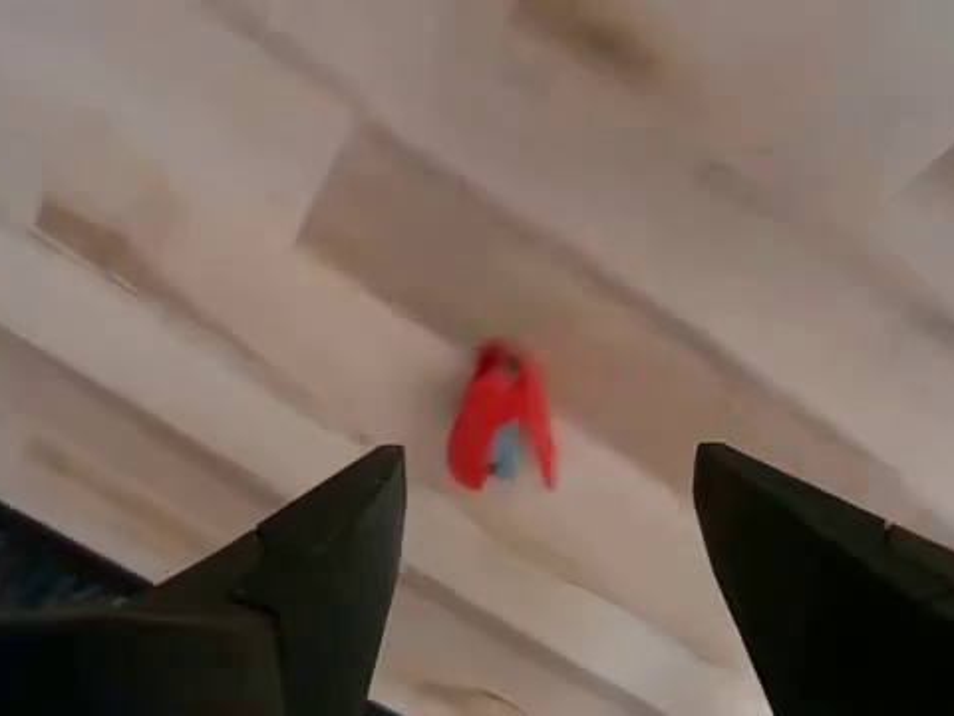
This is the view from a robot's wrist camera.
How far left/right must the TCP travel to sit in line with the red stapler remover? I need it in metres. No need to be exact. Reply in plain English. Answer: 0.01 meters left to line up with the red stapler remover.
Tell me whether the jaws would still fall short of the red stapler remover once pushed 0.028 meters along their axis. Answer: Yes.
